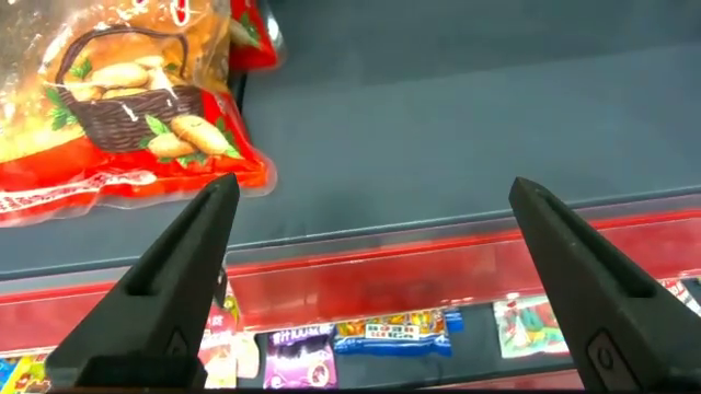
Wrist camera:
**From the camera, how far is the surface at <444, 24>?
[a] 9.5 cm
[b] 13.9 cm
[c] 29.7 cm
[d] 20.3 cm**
c

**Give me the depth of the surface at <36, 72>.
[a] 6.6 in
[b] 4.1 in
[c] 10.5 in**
a

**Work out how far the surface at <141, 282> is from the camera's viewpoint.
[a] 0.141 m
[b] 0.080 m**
b

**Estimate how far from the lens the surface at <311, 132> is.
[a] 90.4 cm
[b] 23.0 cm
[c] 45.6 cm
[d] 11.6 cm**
b

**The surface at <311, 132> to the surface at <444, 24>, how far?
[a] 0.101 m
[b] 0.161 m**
b

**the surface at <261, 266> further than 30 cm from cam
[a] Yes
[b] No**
b

